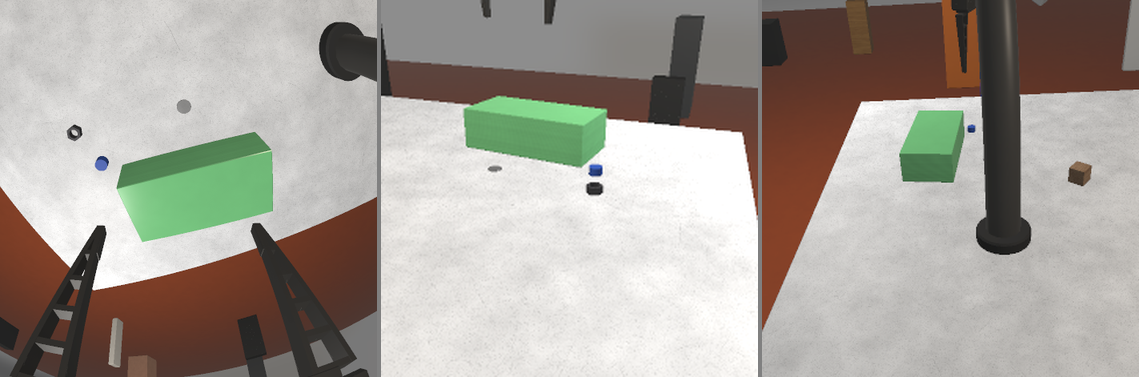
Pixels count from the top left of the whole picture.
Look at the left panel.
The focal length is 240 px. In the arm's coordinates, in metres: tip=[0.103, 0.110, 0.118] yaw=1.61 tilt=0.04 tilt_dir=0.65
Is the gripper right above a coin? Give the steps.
Coin: at (183, 107)
Going straight down, the gripper lands at: (168, 128)
Gap right in the picture ≈ 0.020 m
Gap up in the picture ≈ 0.031 m
Picture right, in the arm's axes = (cos(yaw), sin(yaw)) = (cos(1.61), sin(1.61)) = (-0.039, 0.999)
Picture up, in the arm's axes = (-sin(yaw), cos(yaw)) = (-0.999, -0.039)
Move = gap right × picture right + gap up × picture up = 0.020 × (-0.039, 0.999) + 0.031 × (-0.999, -0.039) = (-0.032, 0.019) m
New position = tip + move = (0.103, 0.110) + (-0.032, 0.019) = (0.071, 0.129) m
Distance to move = √((-0.032)² + 0.019²) = 0.037 m
Lined up (within 0.02 m)? 0.037 ≥ 0.02, so no
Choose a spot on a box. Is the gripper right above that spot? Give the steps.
Box: at (199, 186)
Going straight down, the gripper lands at: (168, 128)
Gap right in the picture ≈ 0.036 m
Gap up in the picture ≈ -0.054 m
Picture right, in the arm's axes = (cos(yaw), sin(yaw)) = (cos(1.61), sin(1.61)) = (-0.039, 0.999)
Picture up, in the arm's axes = (-sin(yaw), cos(yaw)) = (-0.999, -0.039)
Move = gap right × picture right + gap up × picture up = 0.036 × (-0.039, 0.999) + (-0.054) × (-0.999, -0.039) = (0.053, 0.038) m
New position = tip + move = (0.103, 0.110) + (0.053, 0.038) = (0.156, 0.148) m
Distance to move = √(0.053² + 0.038²) = 0.065 m
Lined up (within 0.02 m)? 0.065 ≥ 0.02, so no
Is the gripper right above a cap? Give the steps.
Cap: at (102, 163)
Going straight down, the gripper lands at: (168, 128)
Gap right in the picture ≈ -0.096 m
Gap up in the picture ≈ -0.046 m
Picture right, in the arm's axes = (cos(yaw), sin(yaw)) = (cos(1.61), sin(1.61)) = (-0.039, 0.999)
Picture up, in the arm's axes = (-sin(yaw), cos(yaw)) = (-0.999, -0.039)
Move = gap right × picture right + gap up × picture up = -0.096 × (-0.039, 0.999) + (-0.046) × (-0.999, -0.039) = (0.050, -0.094) m
New position = tip + move = (0.103, 0.110) + (0.050, -0.094) = (0.153, 0.016) m
Distance to move = √(0.050² + (-0.094)²) = 0.106 m
Lined up (within 0.02 m)? 0.106 ≥ 0.02, so no
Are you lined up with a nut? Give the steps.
Nut: at (72, 135)
Going straight down, the gripper lands at: (168, 128)
Gap right in the picture ≈ -0.136 m
Gap up in the picture ≈ -0.004 m
Picture right, in the arm's axes = (cos(yaw), sin(yaw)) = (cos(1.61), sin(1.61)) = (-0.039, 0.999)
Picture up, in the arm's axes = (-sin(yaw), cos(yaw)) = (-0.999, -0.039)
Move = gap right × picture right + gap up × picture up = -0.136 × (-0.039, 0.999) + (-0.004) × (-0.999, -0.039) = (0.009, -0.136) m
New position = tip + move = (0.103, 0.110) + (0.009, -0.136) = (0.112, -0.026) m
Distance to move = √(0.009² + (-0.136)²) = 0.136 m
Lined up (within 0.02 m)? 0.136 ≥ 0.02, so no
